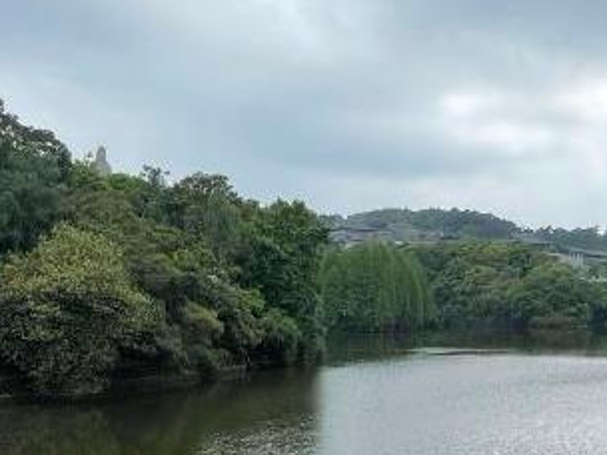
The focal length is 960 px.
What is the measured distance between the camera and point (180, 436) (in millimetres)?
26468

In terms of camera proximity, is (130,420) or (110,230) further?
(110,230)

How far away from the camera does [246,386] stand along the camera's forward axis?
132 feet

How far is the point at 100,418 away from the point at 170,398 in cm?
560

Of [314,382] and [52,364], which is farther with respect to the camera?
[314,382]

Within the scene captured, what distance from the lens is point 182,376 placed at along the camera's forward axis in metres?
42.4

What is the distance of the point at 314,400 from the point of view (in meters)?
34.4

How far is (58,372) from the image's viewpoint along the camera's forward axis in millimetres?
35211

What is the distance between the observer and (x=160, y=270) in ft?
133

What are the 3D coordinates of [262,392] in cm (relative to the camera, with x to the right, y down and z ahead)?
(-159, 648, 3764)

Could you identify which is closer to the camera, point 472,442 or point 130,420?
point 472,442

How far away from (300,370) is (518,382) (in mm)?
13127

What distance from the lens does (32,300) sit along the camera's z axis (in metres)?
34.8

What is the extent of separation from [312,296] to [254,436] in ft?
102

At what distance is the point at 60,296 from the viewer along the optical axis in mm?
35074

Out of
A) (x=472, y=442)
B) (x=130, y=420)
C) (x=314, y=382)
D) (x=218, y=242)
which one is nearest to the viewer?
(x=472, y=442)

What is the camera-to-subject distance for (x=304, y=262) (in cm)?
5669

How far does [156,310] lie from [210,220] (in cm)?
1254

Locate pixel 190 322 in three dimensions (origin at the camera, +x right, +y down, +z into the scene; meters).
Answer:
(-4.76, 4.04, 41.01)

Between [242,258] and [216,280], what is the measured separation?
26.5 feet

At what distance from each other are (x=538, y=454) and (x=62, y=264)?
68.1 ft

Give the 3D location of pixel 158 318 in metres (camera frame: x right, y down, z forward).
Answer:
(-5.77, 3.66, 38.84)

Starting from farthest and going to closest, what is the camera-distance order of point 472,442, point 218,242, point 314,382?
point 218,242
point 314,382
point 472,442
